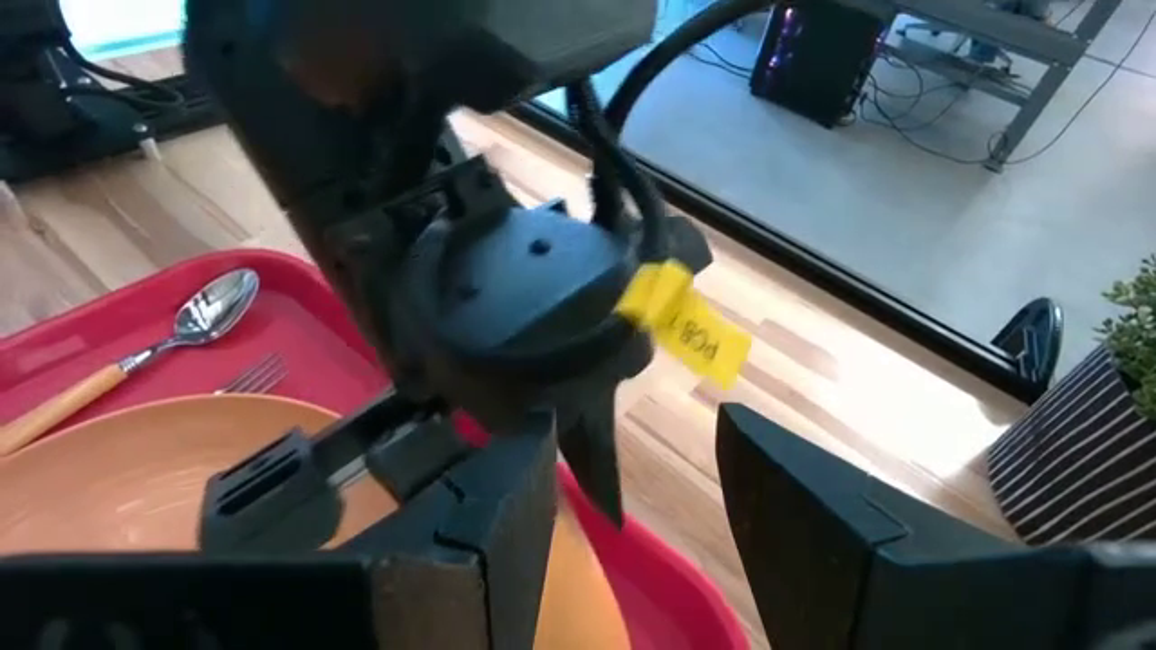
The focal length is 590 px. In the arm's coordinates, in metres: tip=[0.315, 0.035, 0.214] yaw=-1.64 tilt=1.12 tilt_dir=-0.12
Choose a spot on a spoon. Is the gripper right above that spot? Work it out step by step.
Spoon: at (206, 311)
Going straight down, the gripper lands: below the image
Error right in the image ≈ -0.253 m
Error up in the image ≈ 0.219 m
Image right, in the arm's axes = (cos(yaw), sin(yaw)) = (cos(-1.64), sin(-1.64)) = (-0.069, -0.998)
Image up, in the arm's axes = (-sin(yaw), cos(yaw)) = (0.998, -0.069)
Move = error right × image right + error up × image up = -0.253 × (-0.069, -0.998) + 0.219 × (0.998, -0.069) = (0.236, 0.237) m
New position = tip + move = (0.315, 0.035) + (0.236, 0.237) = (0.551, 0.272) m
Length of the move = √(0.236² + 0.237²) = 0.334 m
Lined up (within 0.02 m)? 0.334 ≥ 0.02, so no
